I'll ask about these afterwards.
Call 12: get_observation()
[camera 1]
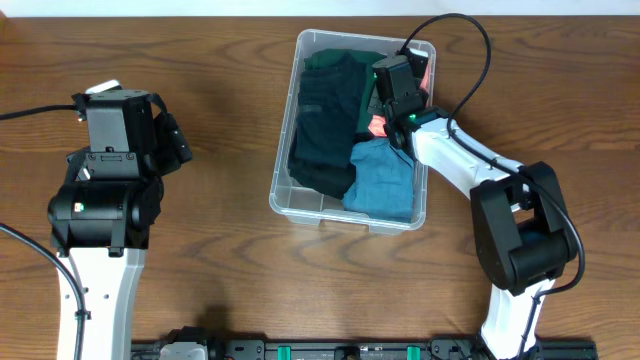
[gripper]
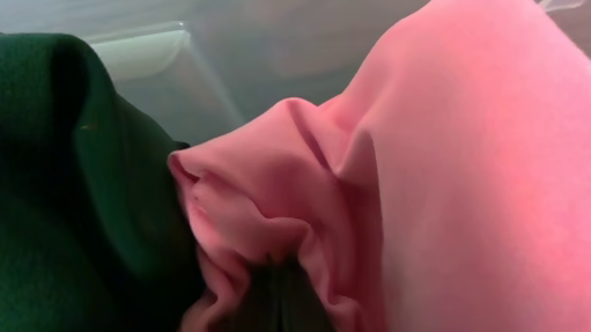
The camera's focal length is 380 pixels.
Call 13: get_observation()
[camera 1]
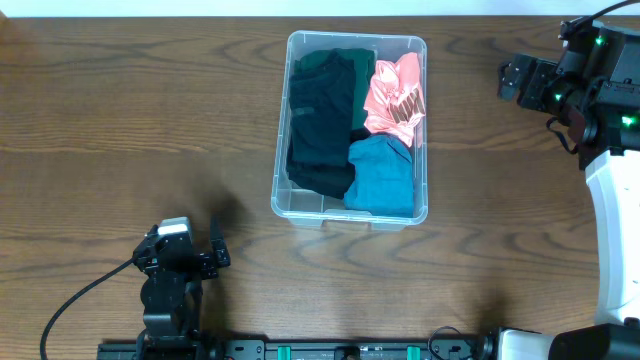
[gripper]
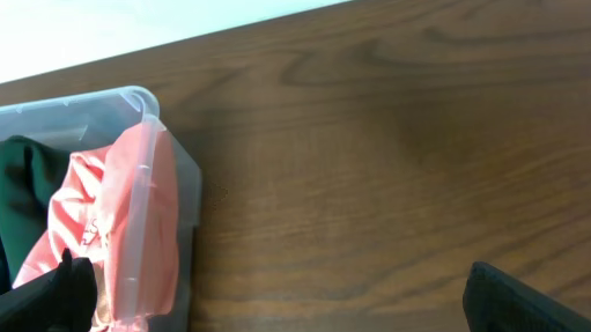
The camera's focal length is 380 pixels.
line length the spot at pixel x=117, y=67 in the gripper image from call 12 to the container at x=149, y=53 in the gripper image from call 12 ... 2 centimeters
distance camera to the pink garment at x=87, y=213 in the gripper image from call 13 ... 30 centimeters
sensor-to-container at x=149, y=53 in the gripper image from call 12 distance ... 24 centimeters
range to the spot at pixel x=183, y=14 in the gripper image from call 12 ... 24 centimeters
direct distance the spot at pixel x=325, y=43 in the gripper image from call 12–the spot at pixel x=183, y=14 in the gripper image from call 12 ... 10 centimeters
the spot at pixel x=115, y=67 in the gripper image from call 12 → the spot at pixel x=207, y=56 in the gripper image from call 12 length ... 6 centimeters
